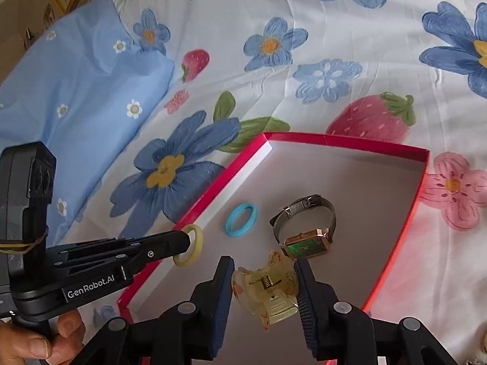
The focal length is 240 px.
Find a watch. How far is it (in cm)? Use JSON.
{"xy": [313, 243], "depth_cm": 17.7}
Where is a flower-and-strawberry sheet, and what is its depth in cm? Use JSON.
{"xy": [426, 43], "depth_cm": 25.5}
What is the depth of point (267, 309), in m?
0.109
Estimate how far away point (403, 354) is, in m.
0.053
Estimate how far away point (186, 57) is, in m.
0.540
